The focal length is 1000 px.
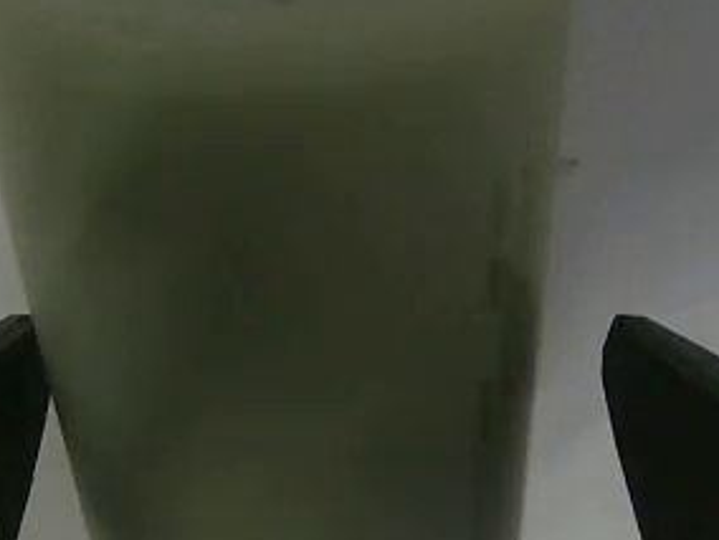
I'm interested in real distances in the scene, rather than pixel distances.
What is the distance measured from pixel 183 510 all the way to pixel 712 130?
10.6cm

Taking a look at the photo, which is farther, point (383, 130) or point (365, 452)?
point (365, 452)

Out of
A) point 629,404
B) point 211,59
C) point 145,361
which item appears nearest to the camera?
point 211,59

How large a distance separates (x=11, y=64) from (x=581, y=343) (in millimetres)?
128

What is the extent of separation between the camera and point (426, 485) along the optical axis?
12.3 cm

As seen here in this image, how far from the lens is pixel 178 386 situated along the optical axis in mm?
109

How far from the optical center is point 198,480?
117 mm

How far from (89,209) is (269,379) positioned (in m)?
0.026

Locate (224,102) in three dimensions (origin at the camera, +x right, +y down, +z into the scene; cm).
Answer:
(-1.2, -1.5, 8.9)

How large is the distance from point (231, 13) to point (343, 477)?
2.16 inches

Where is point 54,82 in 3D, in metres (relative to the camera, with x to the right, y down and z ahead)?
(-0.029, -0.018, 0.094)

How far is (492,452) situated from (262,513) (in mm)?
31

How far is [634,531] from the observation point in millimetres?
229

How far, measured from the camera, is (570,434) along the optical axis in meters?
0.208

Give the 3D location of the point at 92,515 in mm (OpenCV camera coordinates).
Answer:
(-36, 33, 136)

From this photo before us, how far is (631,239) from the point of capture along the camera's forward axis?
179mm

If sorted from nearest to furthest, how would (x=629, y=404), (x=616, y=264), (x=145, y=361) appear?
(x=145, y=361) < (x=629, y=404) < (x=616, y=264)

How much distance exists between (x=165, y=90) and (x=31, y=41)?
0.016 meters

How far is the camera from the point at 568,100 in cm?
16.0

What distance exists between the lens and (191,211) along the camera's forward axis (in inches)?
3.75

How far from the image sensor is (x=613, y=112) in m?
0.162

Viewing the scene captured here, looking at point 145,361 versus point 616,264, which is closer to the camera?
point 145,361

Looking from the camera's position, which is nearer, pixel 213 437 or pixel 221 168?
pixel 221 168
